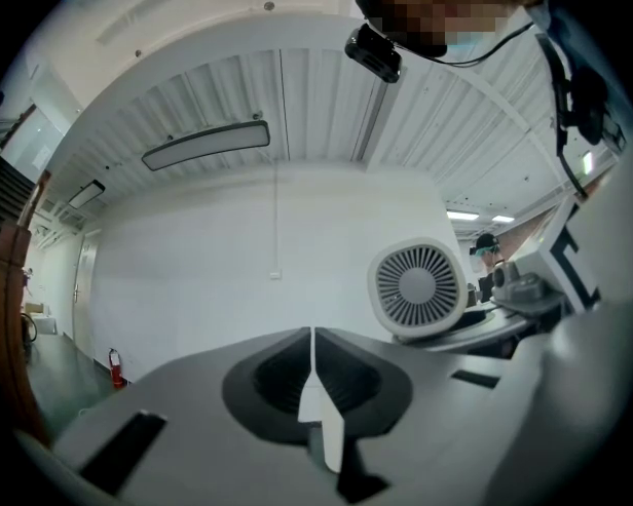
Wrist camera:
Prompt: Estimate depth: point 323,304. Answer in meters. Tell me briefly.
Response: The z-distance from the camera to point 323,304 is 1.19 meters.

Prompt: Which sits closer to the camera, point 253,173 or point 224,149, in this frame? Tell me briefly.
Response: From the camera's viewpoint, the closer of point 253,173 and point 224,149 is point 224,149.

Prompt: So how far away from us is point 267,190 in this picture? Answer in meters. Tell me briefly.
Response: Point 267,190 lies at roughly 1.47 meters from the camera.

